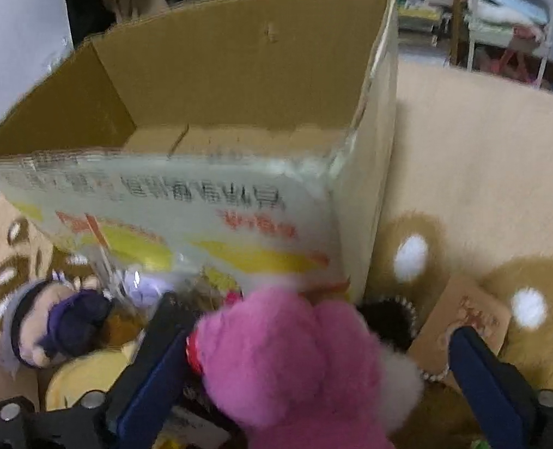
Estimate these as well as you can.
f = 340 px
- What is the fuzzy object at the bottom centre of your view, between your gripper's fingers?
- It is a pink plush toy.
- Tell me which of pixel (x=500, y=254) and pixel (x=118, y=411) is more distant from the lens. Answer in a sentence.
- From the camera's viewpoint, the farther of pixel (x=500, y=254) and pixel (x=118, y=411) is pixel (x=500, y=254).
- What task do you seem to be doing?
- Picking up a soft toy
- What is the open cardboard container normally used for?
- Storing or carrying things
- Depth of pixel (x=275, y=264) from the viewer? Answer in a sentence.
- From the lens, pixel (x=275, y=264) is about 12.3cm away.
- I want to know how far the box seen at (x=236, y=104) is from the camera. Answer in a sentence.
- By my estimate, the box seen at (x=236, y=104) is 24.9cm from the camera.
- What's the depth of pixel (x=340, y=116) in this frame? Answer in a sentence.
- From where the picture was taken, pixel (x=340, y=116) is about 22.9cm away.
